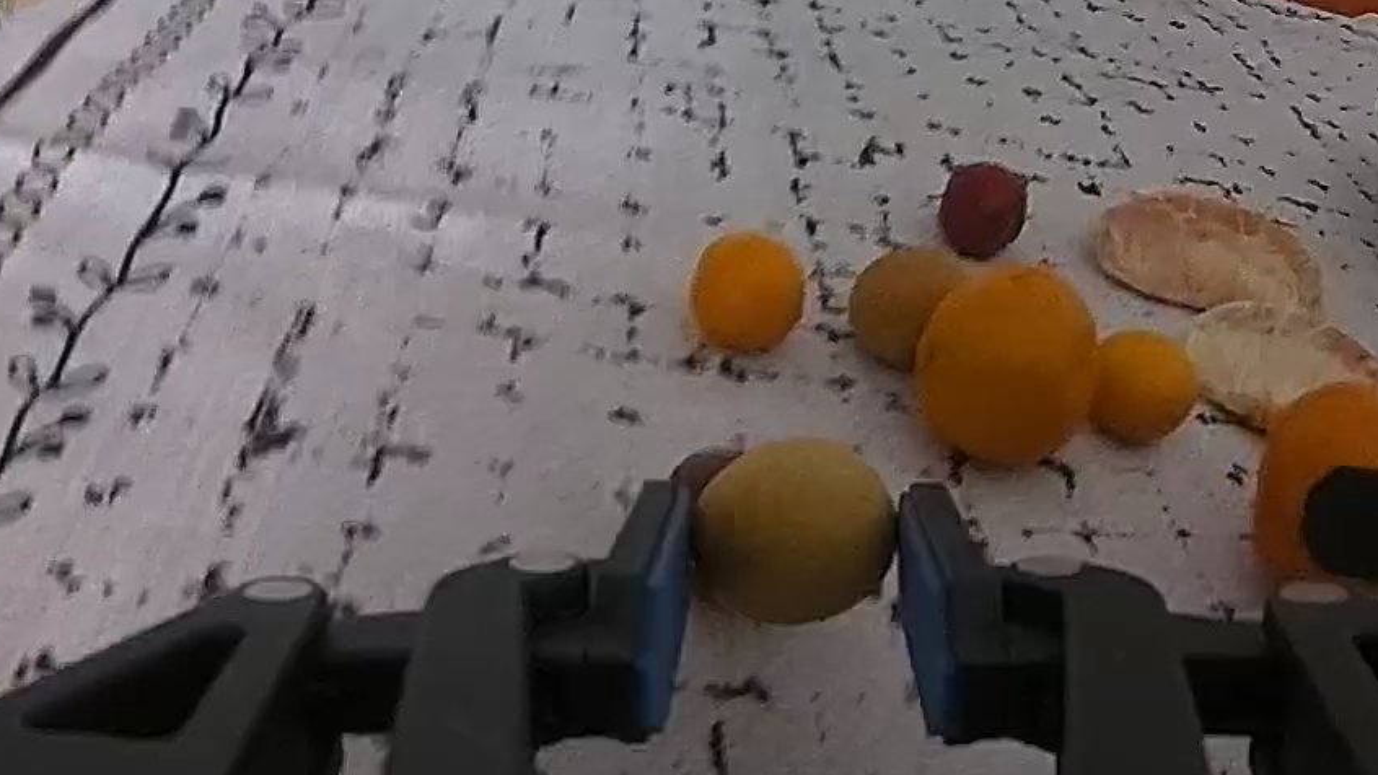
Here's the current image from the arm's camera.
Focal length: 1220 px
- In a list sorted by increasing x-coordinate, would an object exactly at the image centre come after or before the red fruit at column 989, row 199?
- Before
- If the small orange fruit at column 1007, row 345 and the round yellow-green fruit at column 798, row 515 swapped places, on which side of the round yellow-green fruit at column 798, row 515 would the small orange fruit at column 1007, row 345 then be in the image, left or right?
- Left
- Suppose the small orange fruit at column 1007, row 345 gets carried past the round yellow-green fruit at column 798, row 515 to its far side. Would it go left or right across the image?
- Left
